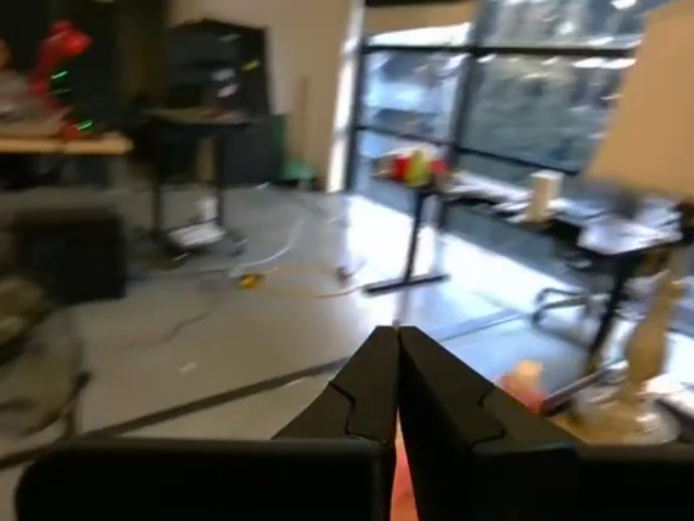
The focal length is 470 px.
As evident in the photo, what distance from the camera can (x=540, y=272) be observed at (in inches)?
147.63

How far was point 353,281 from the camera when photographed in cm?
322.3

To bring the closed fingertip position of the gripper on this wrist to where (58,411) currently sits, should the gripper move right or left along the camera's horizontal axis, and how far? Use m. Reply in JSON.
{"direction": "left", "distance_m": 0.988}

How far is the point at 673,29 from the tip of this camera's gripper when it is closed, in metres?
0.59

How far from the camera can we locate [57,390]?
156.6 cm

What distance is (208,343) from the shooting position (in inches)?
91.09

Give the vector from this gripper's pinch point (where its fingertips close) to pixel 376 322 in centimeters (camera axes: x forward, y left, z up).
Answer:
(261.7, -16.1, -33.8)

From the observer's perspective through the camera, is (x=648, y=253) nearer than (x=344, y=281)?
Yes

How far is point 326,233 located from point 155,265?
1.49 m

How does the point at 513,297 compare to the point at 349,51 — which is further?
the point at 349,51

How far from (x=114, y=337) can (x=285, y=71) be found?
356.9cm

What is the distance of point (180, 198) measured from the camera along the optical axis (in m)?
3.95

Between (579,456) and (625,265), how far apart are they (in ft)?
7.90

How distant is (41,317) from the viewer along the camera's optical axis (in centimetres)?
154.1

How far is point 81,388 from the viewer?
151.2 centimetres

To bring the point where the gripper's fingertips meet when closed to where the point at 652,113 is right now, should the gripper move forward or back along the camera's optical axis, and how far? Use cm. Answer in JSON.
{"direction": "forward", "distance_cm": 40.1}

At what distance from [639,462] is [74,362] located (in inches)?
69.57

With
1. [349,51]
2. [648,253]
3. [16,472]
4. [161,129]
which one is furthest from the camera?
[349,51]

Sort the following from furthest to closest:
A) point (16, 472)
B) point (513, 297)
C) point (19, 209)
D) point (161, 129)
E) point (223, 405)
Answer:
1. point (513, 297)
2. point (161, 129)
3. point (19, 209)
4. point (223, 405)
5. point (16, 472)

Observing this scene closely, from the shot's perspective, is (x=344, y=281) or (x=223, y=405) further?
(x=344, y=281)

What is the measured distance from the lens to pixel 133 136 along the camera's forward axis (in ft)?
9.55

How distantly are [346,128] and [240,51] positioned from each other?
90.26 inches

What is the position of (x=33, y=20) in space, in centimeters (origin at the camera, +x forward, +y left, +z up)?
(263.6, 176.8, 135.0)

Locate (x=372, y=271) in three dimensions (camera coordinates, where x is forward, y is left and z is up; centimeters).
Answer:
(342.4, -18.4, -8.0)

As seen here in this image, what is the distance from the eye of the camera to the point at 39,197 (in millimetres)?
2605

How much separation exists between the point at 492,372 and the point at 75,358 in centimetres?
183.5

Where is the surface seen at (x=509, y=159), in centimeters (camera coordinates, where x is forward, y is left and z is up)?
(391.1, -136.1, 84.1)
